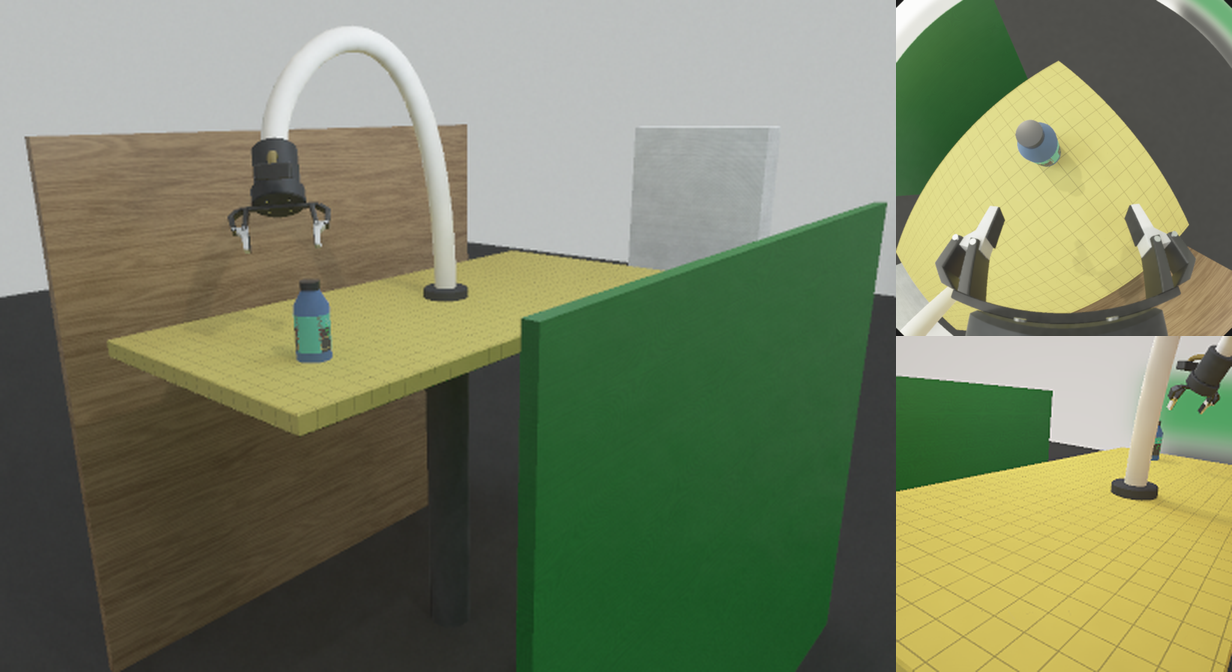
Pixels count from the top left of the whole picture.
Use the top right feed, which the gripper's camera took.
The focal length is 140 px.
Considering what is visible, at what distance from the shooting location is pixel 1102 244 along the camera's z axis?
24.7 centimetres

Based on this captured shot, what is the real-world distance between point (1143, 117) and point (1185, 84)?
2.918 feet

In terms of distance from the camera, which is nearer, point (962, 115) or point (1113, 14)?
point (962, 115)

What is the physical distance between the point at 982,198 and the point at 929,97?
1.646ft

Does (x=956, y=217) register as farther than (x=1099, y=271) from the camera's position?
Yes

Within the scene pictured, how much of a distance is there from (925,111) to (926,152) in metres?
0.28

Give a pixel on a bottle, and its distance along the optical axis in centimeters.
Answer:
(1034, 139), 14.4 centimeters

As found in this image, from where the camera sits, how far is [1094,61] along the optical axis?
1.06 meters

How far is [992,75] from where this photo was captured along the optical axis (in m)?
0.51

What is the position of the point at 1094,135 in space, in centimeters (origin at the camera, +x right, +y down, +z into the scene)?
(5.7, -6.0, 26.2)

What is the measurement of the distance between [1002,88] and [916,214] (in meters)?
0.68

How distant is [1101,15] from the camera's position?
3.688ft

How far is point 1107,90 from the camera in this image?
1.03 m

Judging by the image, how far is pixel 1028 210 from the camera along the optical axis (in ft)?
0.85

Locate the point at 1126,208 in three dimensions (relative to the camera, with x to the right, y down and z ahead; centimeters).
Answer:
(12.0, 7.6, 25.0)

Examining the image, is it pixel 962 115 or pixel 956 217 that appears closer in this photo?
pixel 956 217

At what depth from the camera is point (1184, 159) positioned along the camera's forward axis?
3.169 ft

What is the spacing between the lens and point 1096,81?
1043mm
